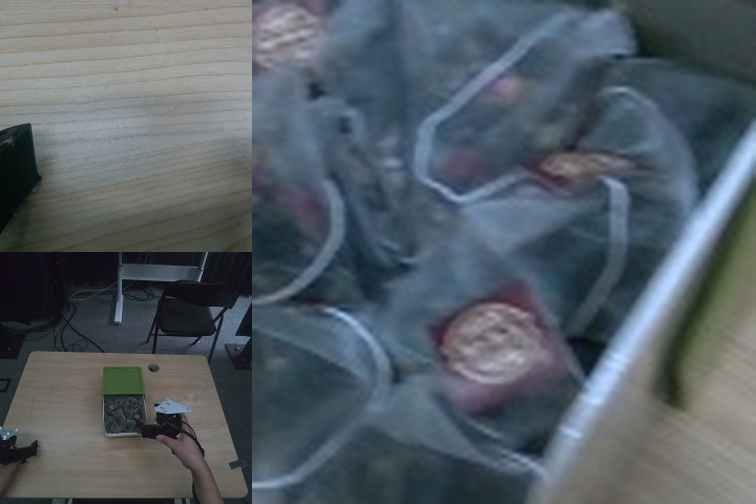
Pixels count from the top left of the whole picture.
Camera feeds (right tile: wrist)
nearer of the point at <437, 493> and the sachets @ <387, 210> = point at <437, 493>
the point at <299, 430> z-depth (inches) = 6.2
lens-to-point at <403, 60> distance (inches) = 7.4
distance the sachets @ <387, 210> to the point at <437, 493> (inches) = 2.4
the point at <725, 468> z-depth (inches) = 9.3
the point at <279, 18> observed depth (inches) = 7.8
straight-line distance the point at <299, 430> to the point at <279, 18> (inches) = 3.7
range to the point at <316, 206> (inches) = 7.0
